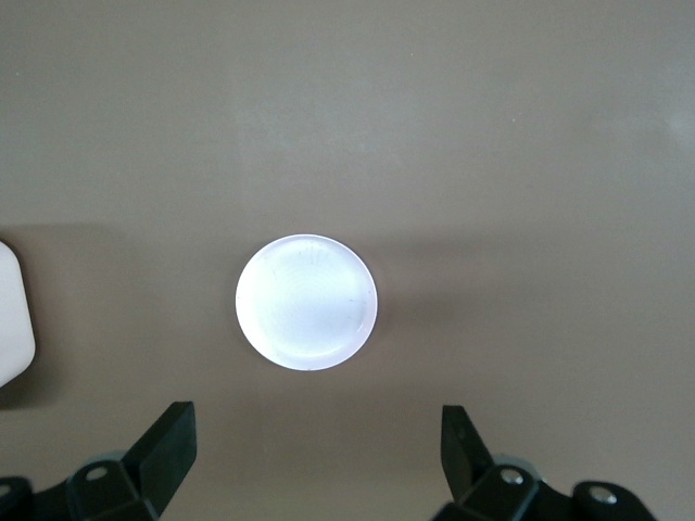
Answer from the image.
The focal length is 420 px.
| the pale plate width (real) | 0.19 metres. |
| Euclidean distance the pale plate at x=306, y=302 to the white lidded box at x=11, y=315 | 0.37 metres. |
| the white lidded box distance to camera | 0.53 metres. |
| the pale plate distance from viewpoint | 0.57 metres. |
